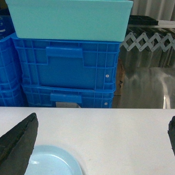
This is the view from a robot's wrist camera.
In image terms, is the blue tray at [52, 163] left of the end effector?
Yes
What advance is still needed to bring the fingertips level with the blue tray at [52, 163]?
5.2 inches
